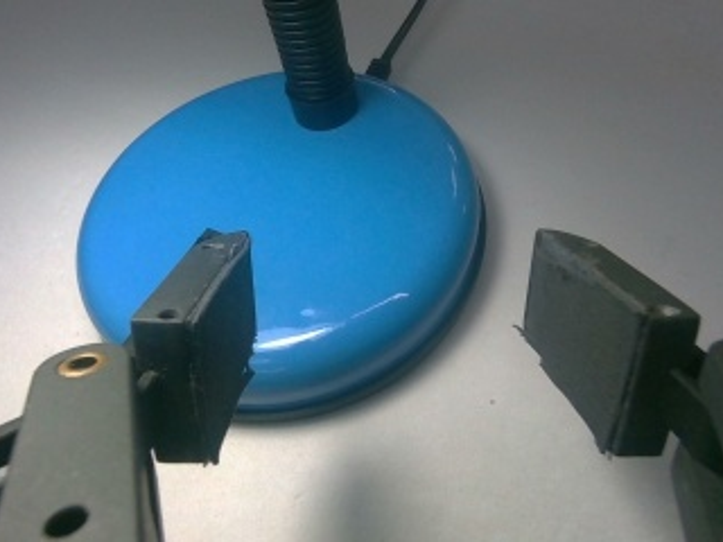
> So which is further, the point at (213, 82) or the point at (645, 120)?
The point at (213, 82)
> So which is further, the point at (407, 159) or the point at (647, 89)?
The point at (647, 89)
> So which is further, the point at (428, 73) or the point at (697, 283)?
The point at (428, 73)
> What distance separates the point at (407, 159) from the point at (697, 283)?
97 mm
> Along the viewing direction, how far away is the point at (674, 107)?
192 mm
